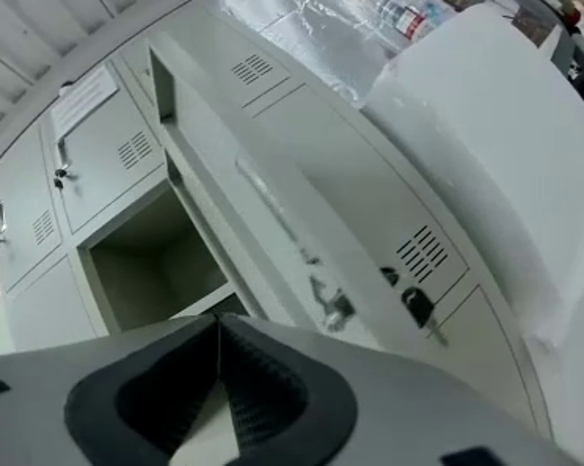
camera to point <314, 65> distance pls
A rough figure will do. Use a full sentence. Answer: Point <314, 65> appears at a camera distance of 45 centimetres.
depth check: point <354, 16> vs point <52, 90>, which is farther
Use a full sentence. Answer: Ranking point <354, 16> and point <52, 90> by depth, the farther comes out as point <52, 90>.
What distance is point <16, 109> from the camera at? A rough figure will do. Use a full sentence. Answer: The depth at point <16, 109> is 73 centimetres.
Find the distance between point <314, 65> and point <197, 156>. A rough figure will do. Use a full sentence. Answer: A straight line from point <314, 65> to point <197, 156> would be 39 centimetres long.
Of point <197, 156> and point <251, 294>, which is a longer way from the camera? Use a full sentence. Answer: Between point <197, 156> and point <251, 294>, the object deeper in the scene is point <251, 294>.
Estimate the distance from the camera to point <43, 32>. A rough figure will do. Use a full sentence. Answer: Measured from the camera, point <43, 32> is 57 centimetres away.
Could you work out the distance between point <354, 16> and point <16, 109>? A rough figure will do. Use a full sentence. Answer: The segment joining point <354, 16> and point <16, 109> has a length of 196 centimetres.
